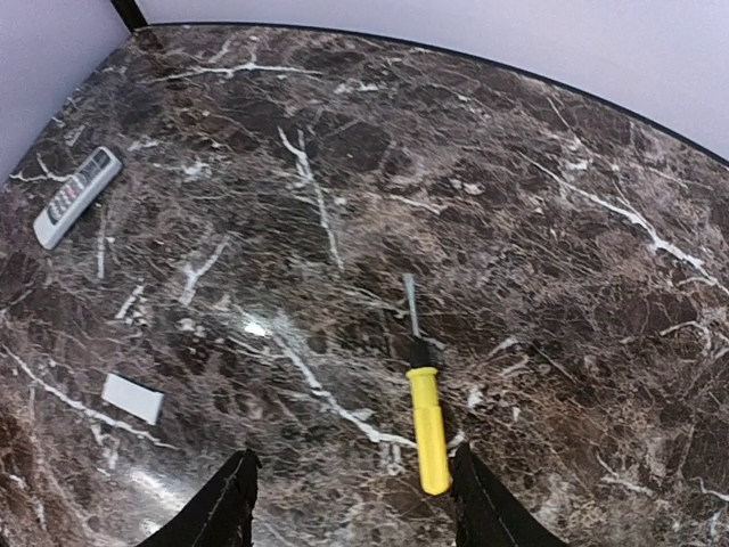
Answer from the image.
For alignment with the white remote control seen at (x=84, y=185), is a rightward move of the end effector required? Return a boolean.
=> false
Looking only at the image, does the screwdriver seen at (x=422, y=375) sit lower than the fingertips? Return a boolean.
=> false
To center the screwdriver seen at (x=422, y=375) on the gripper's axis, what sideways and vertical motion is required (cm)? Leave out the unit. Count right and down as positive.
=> (+4.2, +7.2)
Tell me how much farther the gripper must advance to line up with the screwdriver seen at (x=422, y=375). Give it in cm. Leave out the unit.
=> 12.5
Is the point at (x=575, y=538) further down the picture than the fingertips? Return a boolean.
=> true
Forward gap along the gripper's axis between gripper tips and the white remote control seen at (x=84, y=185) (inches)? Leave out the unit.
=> 12.0
